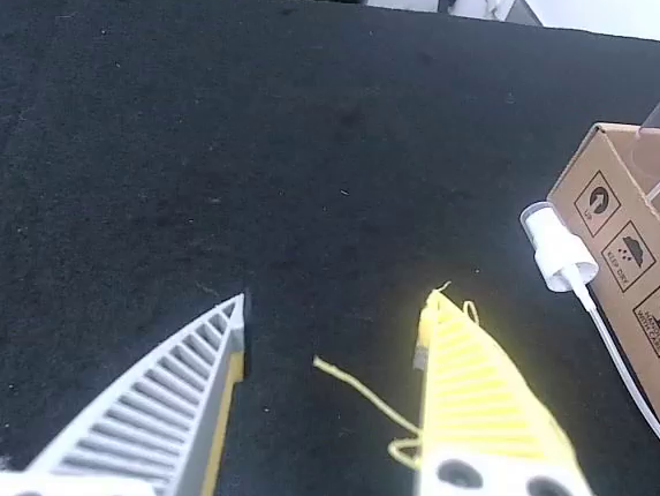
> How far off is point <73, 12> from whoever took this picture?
13.3 in
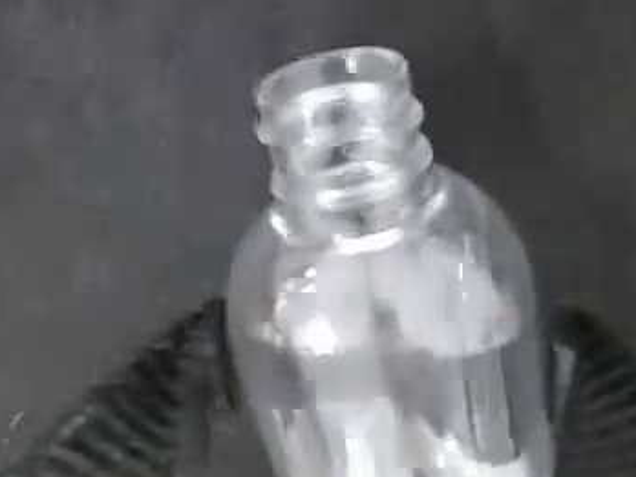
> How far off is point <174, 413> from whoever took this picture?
4.2 in
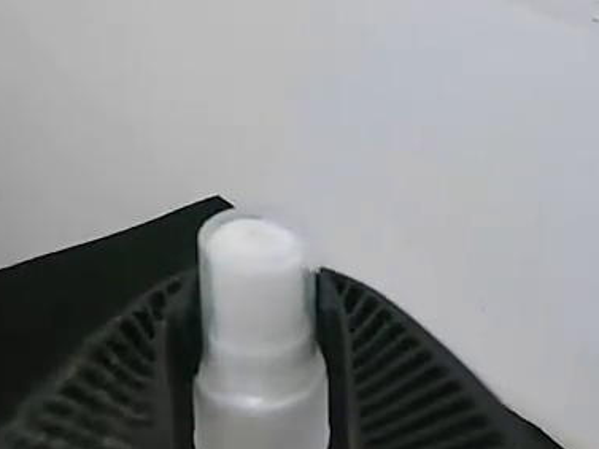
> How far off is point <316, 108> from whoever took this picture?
20.5 in
